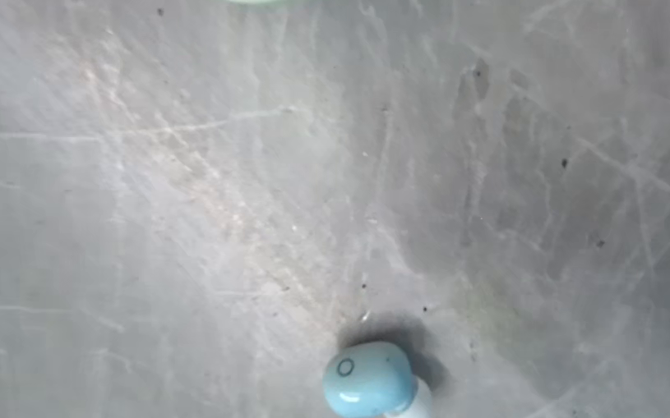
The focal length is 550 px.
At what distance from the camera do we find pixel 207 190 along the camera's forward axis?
0.454 ft

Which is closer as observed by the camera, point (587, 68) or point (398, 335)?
point (587, 68)

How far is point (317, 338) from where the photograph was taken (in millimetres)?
146

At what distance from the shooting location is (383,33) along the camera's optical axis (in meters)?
0.118

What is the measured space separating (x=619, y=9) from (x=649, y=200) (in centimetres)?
4.2

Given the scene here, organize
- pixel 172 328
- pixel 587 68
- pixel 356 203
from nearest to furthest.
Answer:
pixel 587 68
pixel 356 203
pixel 172 328

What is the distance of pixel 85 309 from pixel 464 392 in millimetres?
99

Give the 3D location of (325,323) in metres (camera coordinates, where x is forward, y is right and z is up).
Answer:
(0.144, -0.001, -0.027)

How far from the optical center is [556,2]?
0.108 metres

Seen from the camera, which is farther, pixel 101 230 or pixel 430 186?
pixel 101 230

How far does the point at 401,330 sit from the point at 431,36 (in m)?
0.068

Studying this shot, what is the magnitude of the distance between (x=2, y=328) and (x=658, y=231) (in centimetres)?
16.7

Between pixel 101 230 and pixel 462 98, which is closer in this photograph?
pixel 462 98

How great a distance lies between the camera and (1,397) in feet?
0.559

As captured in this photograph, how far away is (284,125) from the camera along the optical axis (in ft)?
0.424

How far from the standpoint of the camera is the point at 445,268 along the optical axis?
0.437ft

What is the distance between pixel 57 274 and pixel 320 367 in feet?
0.228

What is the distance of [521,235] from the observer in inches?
4.99

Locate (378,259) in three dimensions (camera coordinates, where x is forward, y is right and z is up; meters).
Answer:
(0.136, 0.011, -0.011)

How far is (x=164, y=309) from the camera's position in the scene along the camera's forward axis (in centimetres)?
15.2

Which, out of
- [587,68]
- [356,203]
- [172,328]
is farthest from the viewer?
[172,328]

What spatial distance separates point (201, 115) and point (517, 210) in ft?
0.248

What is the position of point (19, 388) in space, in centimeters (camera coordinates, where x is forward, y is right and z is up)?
(16.8, -8.2, -4.4)
